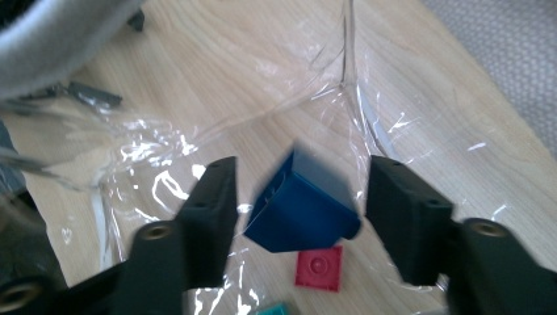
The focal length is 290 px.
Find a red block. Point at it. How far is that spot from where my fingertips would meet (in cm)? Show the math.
Where the fingertips would meet: at (300, 174), depth ≈ 11.2 cm
Red block: at (318, 268), depth ≈ 20.2 cm
Ahead = object depth − fingertip depth = 20.2 − 11.2 = 9.0 cm
Right of the fingertips ≈ 2.0 cm
Down from the fingertips ≈ 7.2 cm
Total distance = √(ahead² + right² + down²) = √(9.0² + 2.0² + 7.2²) = 11.7 cm
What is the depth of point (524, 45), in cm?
8.5
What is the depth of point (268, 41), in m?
0.273
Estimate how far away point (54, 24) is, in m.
0.042
